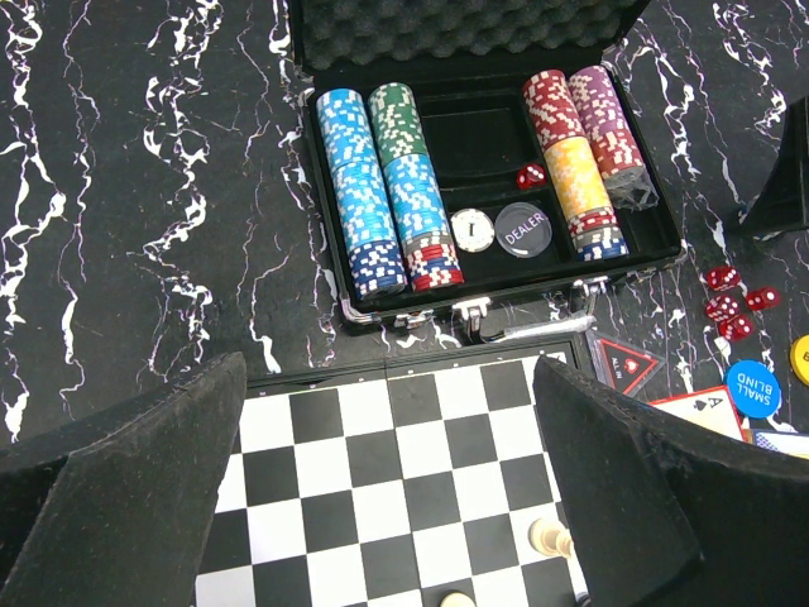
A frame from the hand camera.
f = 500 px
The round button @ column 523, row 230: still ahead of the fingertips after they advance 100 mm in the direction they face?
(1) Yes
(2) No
(1)
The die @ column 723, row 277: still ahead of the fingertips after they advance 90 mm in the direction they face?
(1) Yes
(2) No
(1)
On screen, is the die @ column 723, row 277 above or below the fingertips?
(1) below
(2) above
(2)
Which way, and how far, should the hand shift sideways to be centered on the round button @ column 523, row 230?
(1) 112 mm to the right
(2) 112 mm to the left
(1)
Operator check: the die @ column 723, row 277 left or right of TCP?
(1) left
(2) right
(2)
